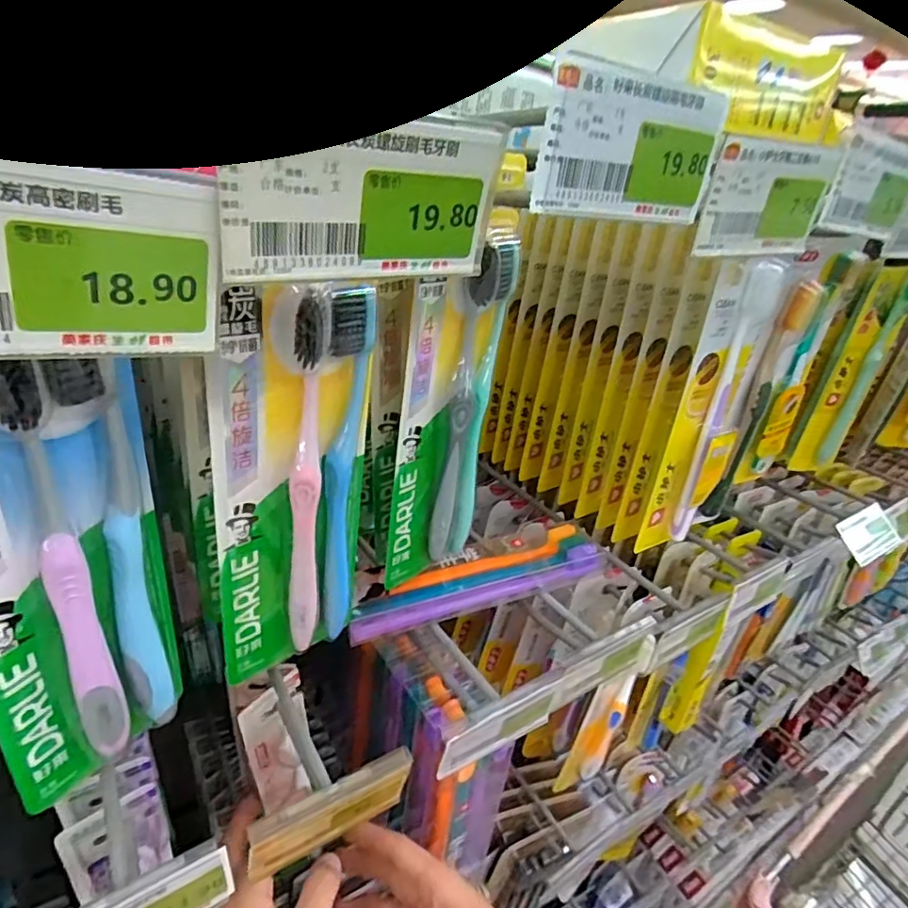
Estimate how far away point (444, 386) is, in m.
0.291
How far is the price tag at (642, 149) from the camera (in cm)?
18.4
